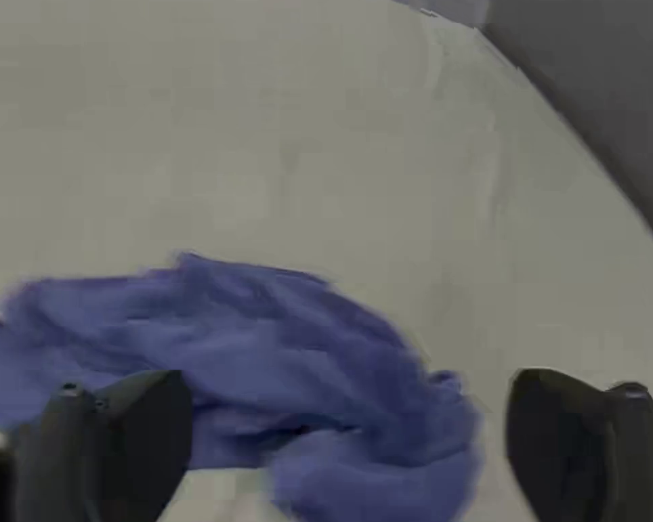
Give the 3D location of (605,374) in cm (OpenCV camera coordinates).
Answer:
(38.1, 17.4, 43.5)

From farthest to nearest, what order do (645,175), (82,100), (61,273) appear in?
(645,175) > (82,100) > (61,273)

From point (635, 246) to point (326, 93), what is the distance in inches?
28.17

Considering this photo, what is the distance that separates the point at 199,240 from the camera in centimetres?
41.5

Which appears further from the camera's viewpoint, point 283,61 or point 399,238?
point 283,61

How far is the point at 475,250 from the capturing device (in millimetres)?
517

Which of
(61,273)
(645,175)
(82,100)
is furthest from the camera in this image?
(645,175)

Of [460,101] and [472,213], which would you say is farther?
[460,101]

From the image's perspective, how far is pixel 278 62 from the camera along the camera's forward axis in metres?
0.693

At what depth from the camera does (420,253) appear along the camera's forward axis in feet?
1.602

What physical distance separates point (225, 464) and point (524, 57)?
4.317 feet

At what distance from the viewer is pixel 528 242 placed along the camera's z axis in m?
0.558

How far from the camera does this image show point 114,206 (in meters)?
0.408

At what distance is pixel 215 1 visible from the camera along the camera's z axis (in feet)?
2.706

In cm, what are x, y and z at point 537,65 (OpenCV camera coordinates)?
(66.6, -59.4, 97.8)

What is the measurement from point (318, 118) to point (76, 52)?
1.602 feet

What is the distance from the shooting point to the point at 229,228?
435 millimetres

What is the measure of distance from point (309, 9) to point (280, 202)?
79.2cm

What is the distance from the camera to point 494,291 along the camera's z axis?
479 millimetres

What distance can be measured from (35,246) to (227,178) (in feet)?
0.828

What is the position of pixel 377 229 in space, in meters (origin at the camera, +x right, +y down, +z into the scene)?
(0.066, -0.041, 0.494)

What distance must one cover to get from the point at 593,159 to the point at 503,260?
60.3cm

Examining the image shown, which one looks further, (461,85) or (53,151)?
(461,85)
